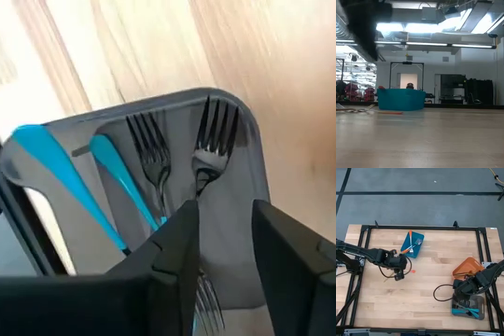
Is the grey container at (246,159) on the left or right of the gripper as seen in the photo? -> right
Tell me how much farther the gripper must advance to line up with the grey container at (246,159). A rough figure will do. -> approx. 12 centimetres
